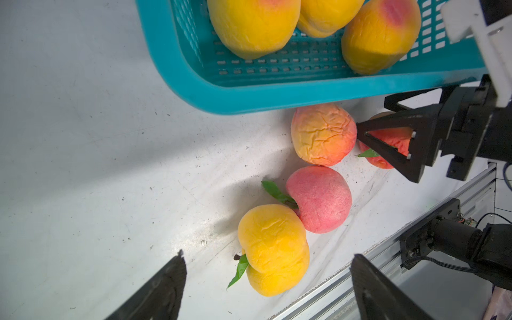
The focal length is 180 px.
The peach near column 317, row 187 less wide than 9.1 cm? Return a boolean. True
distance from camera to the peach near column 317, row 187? Approx. 17.9 cm.
